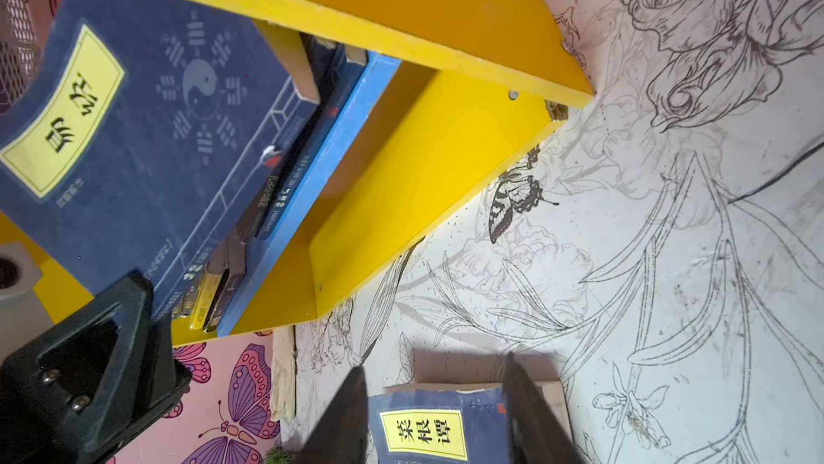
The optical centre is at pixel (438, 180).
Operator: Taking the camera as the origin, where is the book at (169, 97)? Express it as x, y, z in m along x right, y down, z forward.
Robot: (-0.120, -0.035, 0.165)
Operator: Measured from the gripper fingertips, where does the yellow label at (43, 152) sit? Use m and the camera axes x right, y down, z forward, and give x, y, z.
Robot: (-0.211, -0.064, 0.102)
